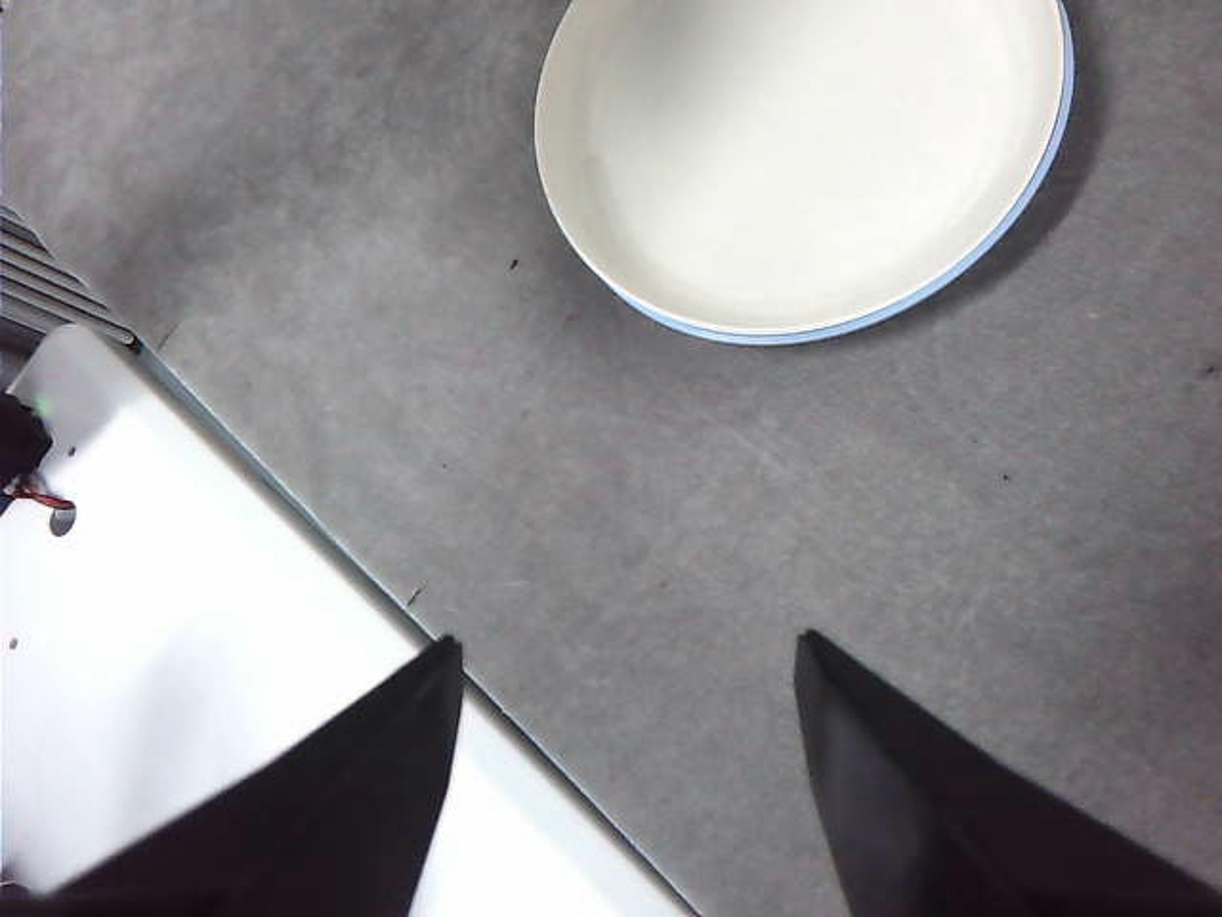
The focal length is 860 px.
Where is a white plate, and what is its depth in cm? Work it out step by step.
Location: (802, 155)
Edges: (539, 172), (1047, 172)
Span in the image = 1047 - 539 = 508 px
Physical span ≈ 19.8 cm
Distance = focal length · physical span / span in the image = 860 · 19.8 / 508 = 33.5 cm
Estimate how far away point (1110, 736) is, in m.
0.273
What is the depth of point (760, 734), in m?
0.312
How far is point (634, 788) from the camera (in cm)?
32.3
